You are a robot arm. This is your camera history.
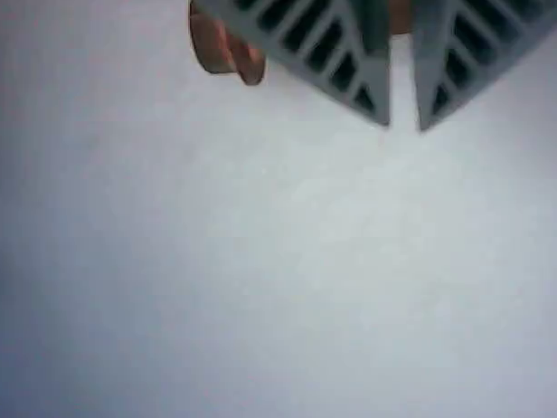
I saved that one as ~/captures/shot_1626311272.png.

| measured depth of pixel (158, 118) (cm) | 20.3 |
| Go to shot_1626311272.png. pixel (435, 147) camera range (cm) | 21.2 |
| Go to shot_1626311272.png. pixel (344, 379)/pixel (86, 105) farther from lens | pixel (86, 105) |
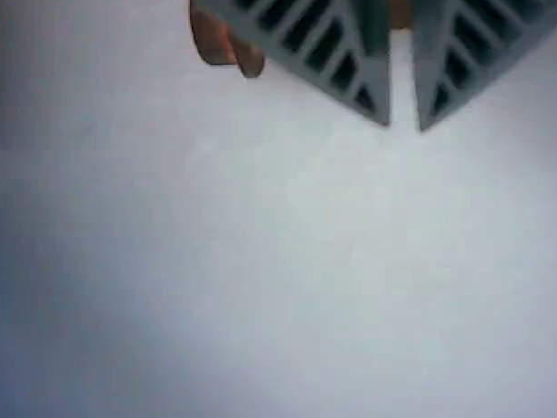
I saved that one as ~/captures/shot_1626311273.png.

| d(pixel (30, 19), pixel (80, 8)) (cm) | 2.6 |
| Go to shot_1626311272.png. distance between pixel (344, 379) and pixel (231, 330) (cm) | 4.9 |
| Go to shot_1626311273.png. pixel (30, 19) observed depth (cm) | 21.4 |
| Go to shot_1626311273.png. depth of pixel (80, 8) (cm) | 21.8 |
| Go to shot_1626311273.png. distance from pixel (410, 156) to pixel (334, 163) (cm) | 4.0 |
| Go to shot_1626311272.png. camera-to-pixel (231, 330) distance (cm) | 16.6 |
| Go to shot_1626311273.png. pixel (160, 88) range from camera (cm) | 20.9 |
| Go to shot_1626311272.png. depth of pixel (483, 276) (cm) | 18.6 |
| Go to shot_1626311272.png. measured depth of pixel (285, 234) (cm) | 18.5 |
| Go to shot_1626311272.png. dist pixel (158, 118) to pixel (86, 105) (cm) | 3.6 |
